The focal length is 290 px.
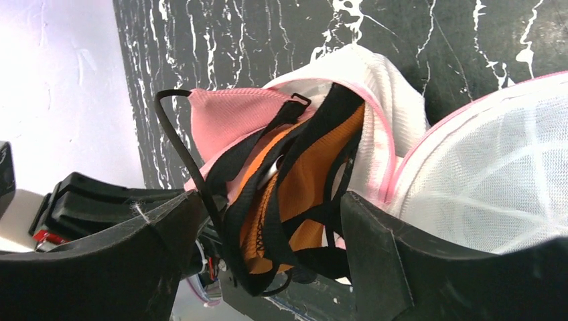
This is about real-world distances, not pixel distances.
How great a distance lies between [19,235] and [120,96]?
1.904ft

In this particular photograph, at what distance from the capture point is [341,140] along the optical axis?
0.183 meters

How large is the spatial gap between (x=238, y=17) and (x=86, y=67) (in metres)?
0.485

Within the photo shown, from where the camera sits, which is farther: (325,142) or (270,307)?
(270,307)

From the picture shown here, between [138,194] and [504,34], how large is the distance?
0.274 meters

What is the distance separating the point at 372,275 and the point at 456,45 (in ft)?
0.518

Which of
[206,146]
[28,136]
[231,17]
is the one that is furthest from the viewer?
[28,136]

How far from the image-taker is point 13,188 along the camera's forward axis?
19.7 centimetres

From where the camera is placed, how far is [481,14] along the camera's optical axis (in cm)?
16.7

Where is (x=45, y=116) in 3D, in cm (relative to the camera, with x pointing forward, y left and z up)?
(58.6, 48.7, 9.6)

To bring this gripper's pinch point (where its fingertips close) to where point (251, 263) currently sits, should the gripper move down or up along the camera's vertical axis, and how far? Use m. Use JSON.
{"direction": "down", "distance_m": 0.040}

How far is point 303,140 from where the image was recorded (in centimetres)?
16.3

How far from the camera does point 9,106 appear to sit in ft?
1.804

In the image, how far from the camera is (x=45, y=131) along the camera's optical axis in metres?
0.585

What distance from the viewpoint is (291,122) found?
20.1cm

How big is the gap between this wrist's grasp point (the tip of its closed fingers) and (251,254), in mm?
36

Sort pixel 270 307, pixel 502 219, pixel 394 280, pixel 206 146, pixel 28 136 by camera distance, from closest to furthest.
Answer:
pixel 394 280 < pixel 502 219 < pixel 206 146 < pixel 270 307 < pixel 28 136

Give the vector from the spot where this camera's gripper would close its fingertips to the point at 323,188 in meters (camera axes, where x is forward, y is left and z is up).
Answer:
(0.042, -0.034, 0.001)

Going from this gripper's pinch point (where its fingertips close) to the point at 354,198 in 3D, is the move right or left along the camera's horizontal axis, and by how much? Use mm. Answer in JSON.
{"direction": "right", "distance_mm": 39}

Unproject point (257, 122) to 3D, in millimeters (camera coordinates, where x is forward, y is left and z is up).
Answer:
(210, 20, 30)

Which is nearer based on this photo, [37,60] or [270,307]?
[270,307]

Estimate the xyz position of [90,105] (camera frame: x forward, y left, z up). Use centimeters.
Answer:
(63.6, 42.9, 12.7)

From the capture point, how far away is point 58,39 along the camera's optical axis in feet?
1.957

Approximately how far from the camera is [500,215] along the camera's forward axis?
0.516 ft

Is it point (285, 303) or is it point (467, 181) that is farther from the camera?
point (285, 303)

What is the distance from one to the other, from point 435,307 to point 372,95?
0.422ft

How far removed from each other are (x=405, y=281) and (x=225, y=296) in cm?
46.9
